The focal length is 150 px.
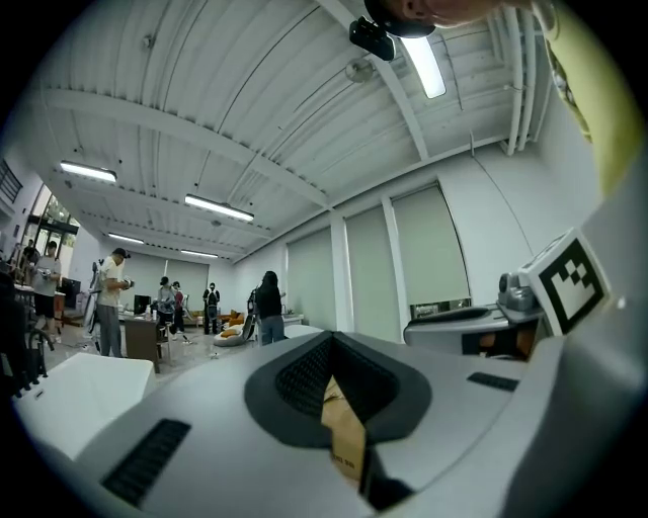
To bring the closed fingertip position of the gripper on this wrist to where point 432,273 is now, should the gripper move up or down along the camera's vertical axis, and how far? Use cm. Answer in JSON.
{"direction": "down", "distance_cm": 15.1}

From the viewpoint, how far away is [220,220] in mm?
2929

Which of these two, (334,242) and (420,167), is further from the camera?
(334,242)

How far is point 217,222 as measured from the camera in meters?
2.556

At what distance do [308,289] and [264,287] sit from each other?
1171 millimetres

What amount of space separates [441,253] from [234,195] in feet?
11.184

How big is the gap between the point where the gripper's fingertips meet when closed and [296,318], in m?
2.910

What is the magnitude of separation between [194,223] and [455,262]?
5090 millimetres

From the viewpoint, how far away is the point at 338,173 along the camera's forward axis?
2.189 metres

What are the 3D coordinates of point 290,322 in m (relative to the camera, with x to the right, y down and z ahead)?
(-0.676, 1.183, 2.627)

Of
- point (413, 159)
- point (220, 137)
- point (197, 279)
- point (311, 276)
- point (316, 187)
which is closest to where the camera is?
point (220, 137)

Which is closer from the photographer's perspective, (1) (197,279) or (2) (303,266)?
(2) (303,266)

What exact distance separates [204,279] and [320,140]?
5424 mm

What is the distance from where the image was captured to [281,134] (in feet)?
4.839

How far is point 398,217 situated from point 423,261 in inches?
30.31

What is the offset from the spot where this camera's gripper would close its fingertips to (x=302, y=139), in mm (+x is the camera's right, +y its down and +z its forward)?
(-311, -1502, 1464)

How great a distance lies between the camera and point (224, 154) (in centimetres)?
137.4

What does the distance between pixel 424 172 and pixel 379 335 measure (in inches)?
97.61

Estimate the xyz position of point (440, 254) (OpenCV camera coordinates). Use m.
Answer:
(1.453, -0.042, 1.689)

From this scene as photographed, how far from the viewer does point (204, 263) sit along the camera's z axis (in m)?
4.474

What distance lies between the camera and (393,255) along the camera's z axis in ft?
6.619

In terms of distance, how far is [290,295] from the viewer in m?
3.499

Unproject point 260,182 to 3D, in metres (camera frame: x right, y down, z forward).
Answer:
(-1.076, -1.222, 2.219)

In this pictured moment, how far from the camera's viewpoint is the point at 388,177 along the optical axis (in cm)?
201.9

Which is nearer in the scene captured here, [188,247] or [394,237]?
[394,237]

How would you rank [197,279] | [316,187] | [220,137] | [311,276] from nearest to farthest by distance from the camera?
[220,137] → [316,187] → [311,276] → [197,279]

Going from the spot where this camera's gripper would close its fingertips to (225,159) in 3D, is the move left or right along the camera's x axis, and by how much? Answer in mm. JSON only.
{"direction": "left", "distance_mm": 1400}
